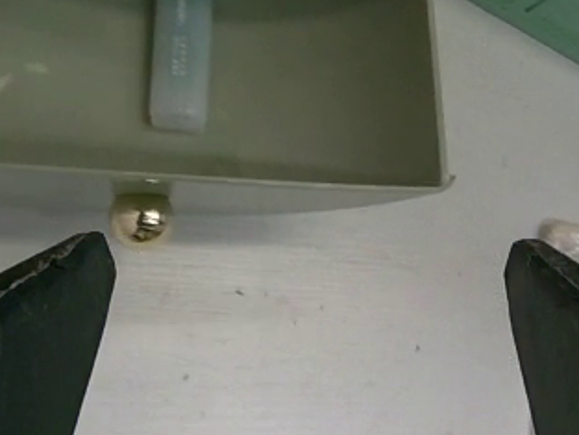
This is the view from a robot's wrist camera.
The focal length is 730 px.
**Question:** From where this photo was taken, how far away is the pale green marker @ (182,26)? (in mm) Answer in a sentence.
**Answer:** Relative to the camera, the pale green marker @ (182,26) sits at a depth of 304 millimeters.

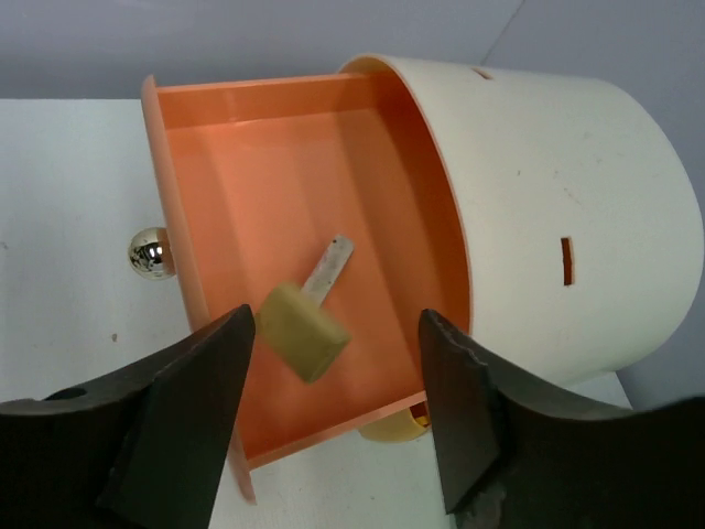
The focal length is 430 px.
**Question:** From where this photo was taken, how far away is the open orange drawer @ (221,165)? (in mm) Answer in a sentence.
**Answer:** Relative to the camera, the open orange drawer @ (221,165) sits at a depth of 234 millimeters.

